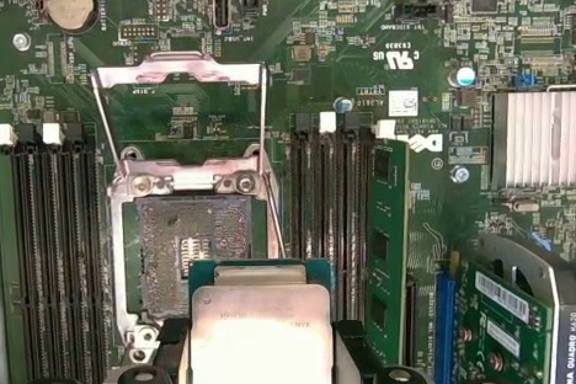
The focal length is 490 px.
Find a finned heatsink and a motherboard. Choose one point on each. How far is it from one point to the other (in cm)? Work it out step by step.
Finned heatsink: pixel (549, 133), depth ≈ 20.8 cm
Motherboard: pixel (406, 121), depth ≈ 21.9 cm
Offset in the image plane ≈ 5.9 cm
Depth offset = 21.9 - 20.8 = 1.1 cm
Distance = sqrt(offset in the image plane^2 + depth offset^2) = sqrt(5.9^2 + 1.1^2) = 6.0 cm
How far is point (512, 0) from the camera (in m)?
0.214
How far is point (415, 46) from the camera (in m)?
0.215
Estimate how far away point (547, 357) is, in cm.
15.5
